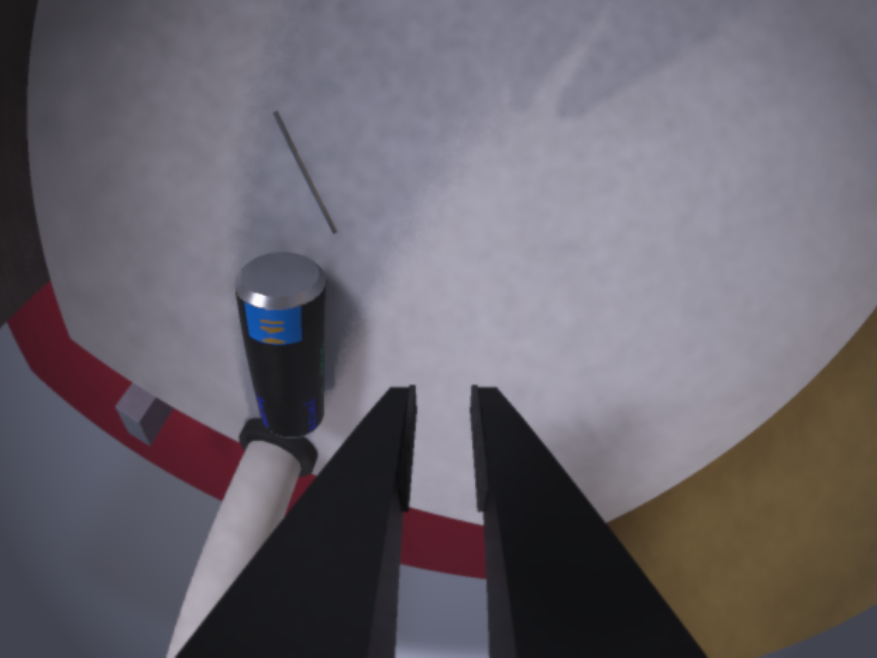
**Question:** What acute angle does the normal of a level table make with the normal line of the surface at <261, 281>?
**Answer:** 90°

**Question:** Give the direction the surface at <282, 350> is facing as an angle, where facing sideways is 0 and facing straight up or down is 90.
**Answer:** 65°

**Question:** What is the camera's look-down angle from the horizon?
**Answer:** 50°

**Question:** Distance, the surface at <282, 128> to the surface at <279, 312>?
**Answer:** 0.096 meters

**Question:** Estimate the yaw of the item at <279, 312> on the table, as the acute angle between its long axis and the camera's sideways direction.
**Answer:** 77°

